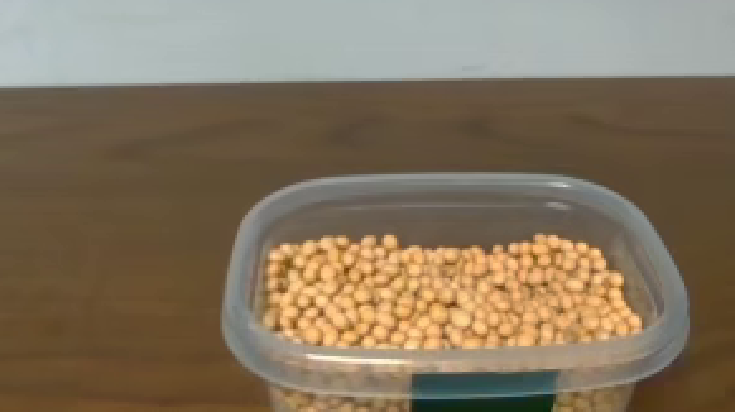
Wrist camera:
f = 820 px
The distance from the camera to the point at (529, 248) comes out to 33 cm.
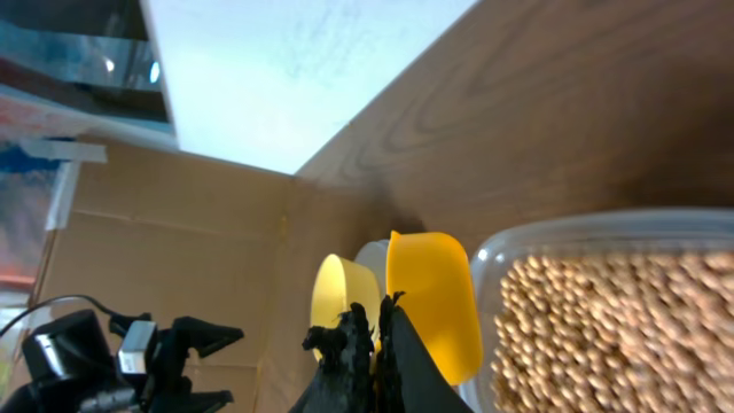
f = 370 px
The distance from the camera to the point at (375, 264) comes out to 43 cm.
